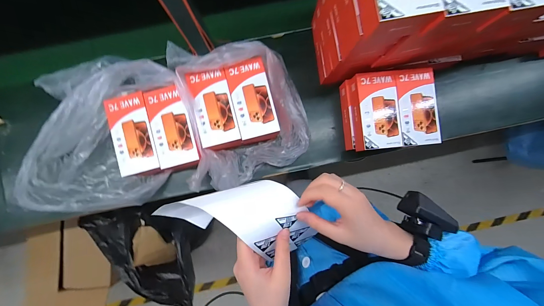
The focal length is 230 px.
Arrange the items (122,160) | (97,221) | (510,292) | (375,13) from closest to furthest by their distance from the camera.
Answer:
(510,292), (375,13), (122,160), (97,221)

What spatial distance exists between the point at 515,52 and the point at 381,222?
2.472 ft

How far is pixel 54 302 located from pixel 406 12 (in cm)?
151.8

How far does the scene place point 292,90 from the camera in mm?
602

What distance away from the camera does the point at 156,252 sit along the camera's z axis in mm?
880

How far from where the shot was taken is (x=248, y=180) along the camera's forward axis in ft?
2.072

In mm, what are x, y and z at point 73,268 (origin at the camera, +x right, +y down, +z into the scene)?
(-873, 505, 1019)

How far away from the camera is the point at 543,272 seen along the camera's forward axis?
0.849ft

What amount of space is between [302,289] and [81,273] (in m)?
1.121

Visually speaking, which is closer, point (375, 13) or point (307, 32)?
point (375, 13)

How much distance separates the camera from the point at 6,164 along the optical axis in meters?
0.652

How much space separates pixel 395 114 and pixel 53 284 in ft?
4.729

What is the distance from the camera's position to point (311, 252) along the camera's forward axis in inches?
18.16

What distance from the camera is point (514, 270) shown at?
0.925ft

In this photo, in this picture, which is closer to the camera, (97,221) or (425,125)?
(425,125)

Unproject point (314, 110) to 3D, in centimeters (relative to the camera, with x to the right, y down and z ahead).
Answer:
(12.3, -12.3, 67.6)

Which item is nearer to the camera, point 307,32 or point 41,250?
point 307,32

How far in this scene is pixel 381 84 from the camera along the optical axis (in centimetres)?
55.2

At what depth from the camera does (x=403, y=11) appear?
0.321 m

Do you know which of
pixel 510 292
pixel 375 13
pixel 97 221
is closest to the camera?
pixel 510 292

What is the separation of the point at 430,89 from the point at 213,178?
56.8 cm

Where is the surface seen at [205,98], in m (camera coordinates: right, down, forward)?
(-0.154, -0.126, 0.538)

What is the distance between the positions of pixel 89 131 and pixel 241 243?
0.535 meters
